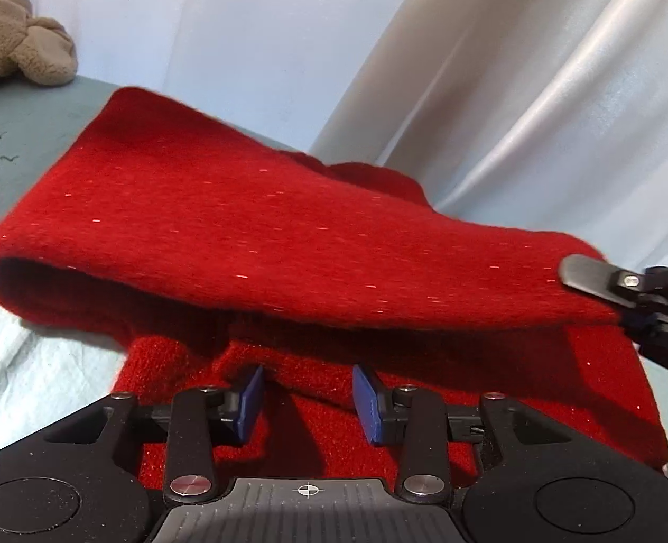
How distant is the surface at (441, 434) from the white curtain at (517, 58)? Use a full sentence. The segment joining the white curtain at (517, 58) and the surface at (441, 434) has a length of 36.1 cm.
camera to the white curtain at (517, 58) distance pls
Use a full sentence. The white curtain at (517, 58) lies at roughly 30.8 cm from the camera.
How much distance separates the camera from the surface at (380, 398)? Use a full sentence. The surface at (380, 398) lies at roughly 10.2 cm from the camera.
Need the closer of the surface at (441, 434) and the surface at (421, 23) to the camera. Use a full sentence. Comparing the surface at (441, 434) and the surface at (421, 23), the smaller distance from the camera belongs to the surface at (441, 434).
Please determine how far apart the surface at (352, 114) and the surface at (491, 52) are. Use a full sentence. A straight line from the surface at (352, 114) to the surface at (491, 52) would be 14.9 cm long.
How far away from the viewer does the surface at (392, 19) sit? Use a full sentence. Seen from the camera, the surface at (392, 19) lies at a depth of 29.2 cm.
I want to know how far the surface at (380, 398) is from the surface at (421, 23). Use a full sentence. Between the surface at (380, 398) and the surface at (421, 23), the distance is 31.3 cm.
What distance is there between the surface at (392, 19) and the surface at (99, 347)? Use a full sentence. The distance from the surface at (392, 19) to the surface at (99, 347) is 32.7 cm.
